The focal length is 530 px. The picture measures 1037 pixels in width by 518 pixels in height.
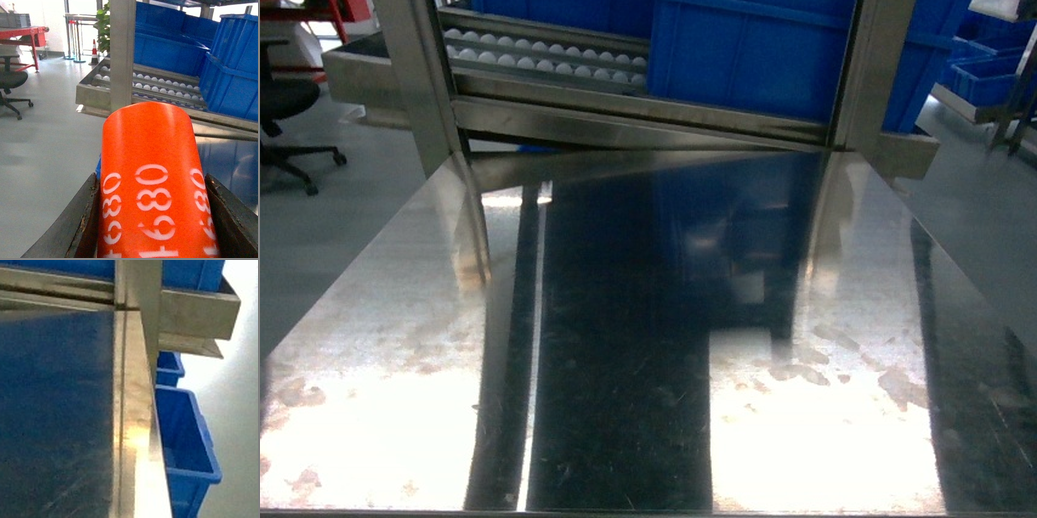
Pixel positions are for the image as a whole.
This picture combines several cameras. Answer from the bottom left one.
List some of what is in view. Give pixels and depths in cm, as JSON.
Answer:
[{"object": "steel table", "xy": [11, 503], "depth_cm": 40.0}]

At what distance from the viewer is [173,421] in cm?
138.2

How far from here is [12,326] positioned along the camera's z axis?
69.5cm

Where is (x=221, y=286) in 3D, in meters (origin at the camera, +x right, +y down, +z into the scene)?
(0.149, -0.165, 0.860)

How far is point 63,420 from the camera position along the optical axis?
0.505 m

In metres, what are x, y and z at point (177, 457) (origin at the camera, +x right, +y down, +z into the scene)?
(0.120, 0.173, 1.336)

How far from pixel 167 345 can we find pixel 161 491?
0.460m

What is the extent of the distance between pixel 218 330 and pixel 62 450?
17.66 inches

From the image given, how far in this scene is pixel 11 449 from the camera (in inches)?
18.11

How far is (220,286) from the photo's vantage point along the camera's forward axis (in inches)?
33.88

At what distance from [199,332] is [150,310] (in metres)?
0.119

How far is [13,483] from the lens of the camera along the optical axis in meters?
0.420

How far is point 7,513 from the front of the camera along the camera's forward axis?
391 mm

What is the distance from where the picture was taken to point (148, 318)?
761mm

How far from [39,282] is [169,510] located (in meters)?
0.479
